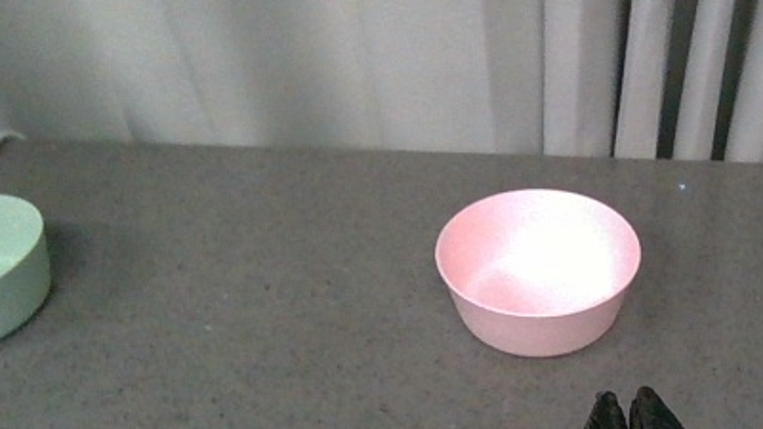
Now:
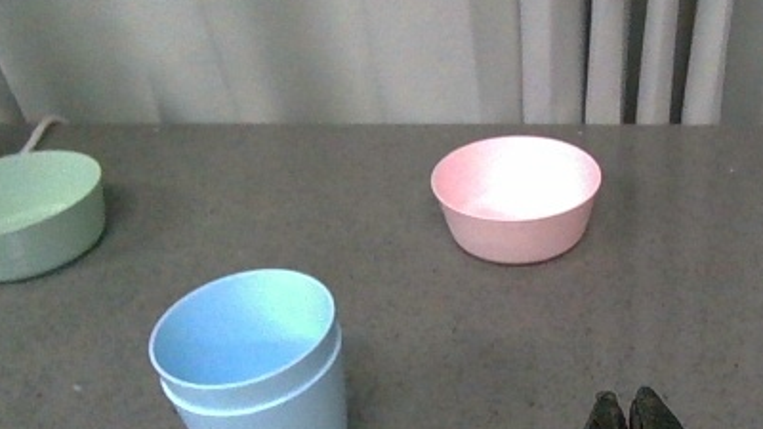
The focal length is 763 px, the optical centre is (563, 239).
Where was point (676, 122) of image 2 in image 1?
[720, 157]
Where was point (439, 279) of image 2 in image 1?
[444, 374]
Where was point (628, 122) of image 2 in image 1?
[665, 156]
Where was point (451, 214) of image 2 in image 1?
[459, 299]
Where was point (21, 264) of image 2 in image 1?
out of view
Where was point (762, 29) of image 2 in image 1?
out of view
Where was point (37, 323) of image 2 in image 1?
out of view
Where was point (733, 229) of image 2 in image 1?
out of view
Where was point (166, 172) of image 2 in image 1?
[131, 210]
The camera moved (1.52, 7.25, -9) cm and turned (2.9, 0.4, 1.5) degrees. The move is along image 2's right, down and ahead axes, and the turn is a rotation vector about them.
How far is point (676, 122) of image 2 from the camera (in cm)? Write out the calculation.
Match in image 1: (720, 157)
Lens distortion: small
With the camera's turn undone = (720, 157) rotated by (-2.9, -0.4, -1.5) degrees = (712, 192)
Disparity in y = 192 - 122 = 70 px
Pixels from centre = 192 - 239 = -47 px
Depth = (focal length * move down - pixels from centre * move ahead) / disparity = (763 * 7.25 - (-47) * (-9)) / 70 = (5531.75 - 423) / 70 = 5108.75 / 70 = 73.0 cm
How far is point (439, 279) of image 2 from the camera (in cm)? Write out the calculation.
Match in image 1: (444, 374)
Lens distortion: small
With the camera's turn undone = (444, 374) rotated by (-2.9, -0.4, -1.5) degrees = (441, 418)
Disparity in y = 418 - 279 = 139 px
Pixels from centre = 418 - 239 = 179 px
Depth = (focal length * move down - pixels from centre * move ahead) / disparity = (763 * 7.25 - 179 * (-9)) / 139 = (5531.75 - (-1611)) / 139 = 7142.75 / 139 = 51.4 cm
